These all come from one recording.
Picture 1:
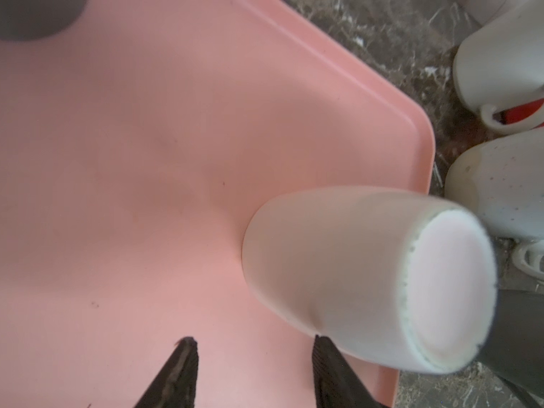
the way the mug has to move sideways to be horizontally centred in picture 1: left.
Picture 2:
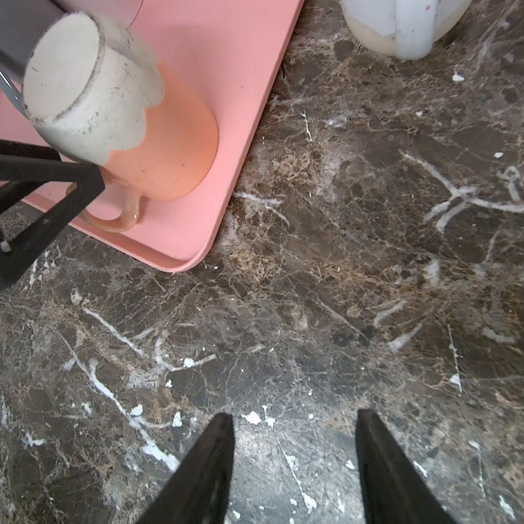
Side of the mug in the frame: left.
